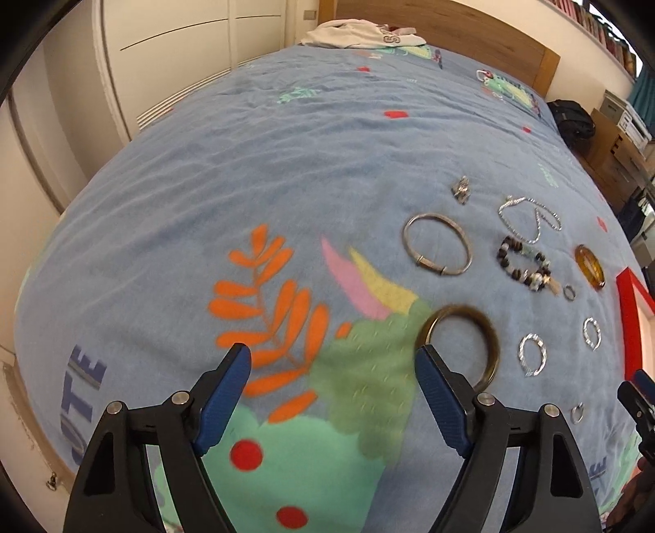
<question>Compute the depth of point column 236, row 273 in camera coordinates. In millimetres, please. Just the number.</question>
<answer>188</answer>
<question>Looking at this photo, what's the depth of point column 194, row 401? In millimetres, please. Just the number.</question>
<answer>69</answer>
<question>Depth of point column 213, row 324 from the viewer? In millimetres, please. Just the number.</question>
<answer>168</answer>
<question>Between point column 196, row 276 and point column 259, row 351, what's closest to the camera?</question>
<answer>point column 259, row 351</answer>
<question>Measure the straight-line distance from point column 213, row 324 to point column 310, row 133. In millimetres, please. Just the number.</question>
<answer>262</answer>
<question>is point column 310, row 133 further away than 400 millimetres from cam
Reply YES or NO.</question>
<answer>NO</answer>
